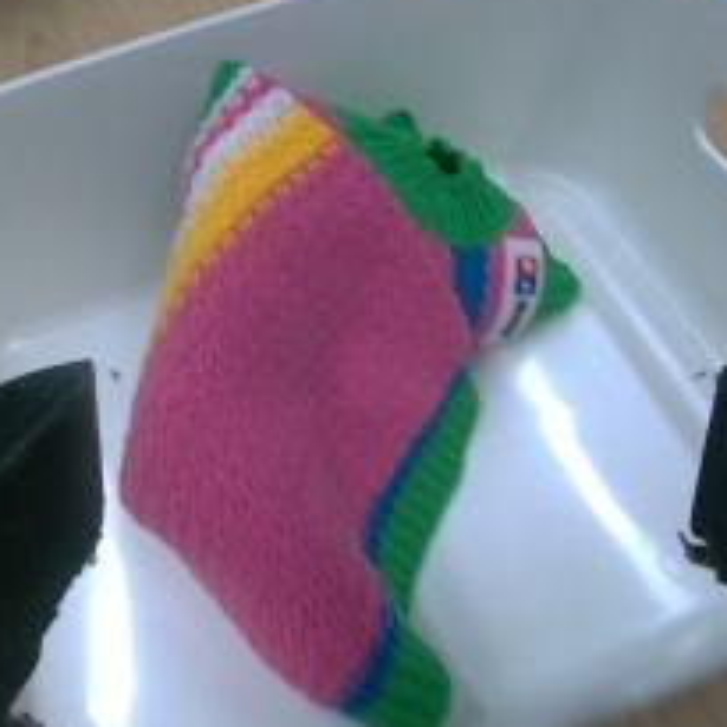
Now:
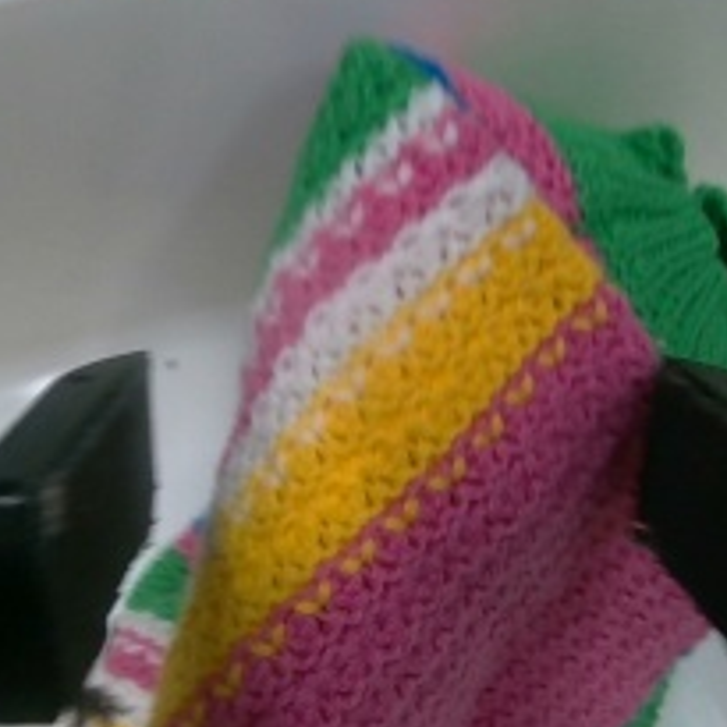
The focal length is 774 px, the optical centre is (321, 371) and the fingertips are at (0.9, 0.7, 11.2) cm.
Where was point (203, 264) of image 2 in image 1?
[170, 234]
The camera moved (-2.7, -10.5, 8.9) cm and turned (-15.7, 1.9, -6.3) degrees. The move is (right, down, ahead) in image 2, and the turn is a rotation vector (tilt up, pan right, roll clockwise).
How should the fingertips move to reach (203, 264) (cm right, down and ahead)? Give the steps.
In image 1: (170, 234)
Lens distortion: small
With the camera's turn undone = (170, 234) rotated by (15.7, -1.9, 6.3) degrees = (157, -23)
Shift in y = -23 − 264 = -287 px
Pixels from centre = -23 − 371 = -394 px
Depth = (focal length × move down − pixels from centre × move ahead) ÷ shift = (774 × (-10.5) − (-394) × 8.9) ÷ (-287) = (-8127 − (-3506.6)) ÷ (-287) = -4620.4 ÷ (-287) = 16.1 cm
Right of the camera = (x − centre x) × depth ÷ focal length = (203 − 321) × 16.1 ÷ 774 = -2.5 cm
Down from the camera = (y − centre y) × depth ÷ focal length = (264 − 371) × 16.1 ÷ 774 = -2.2 cm
Offset = (right, down, depth) − fingertips = (-2.5, -2.2, 16.1) − (0.9, 0.7, 11.2) = (-3.4, -2.9, 4.9) cm
Between the fingers? no
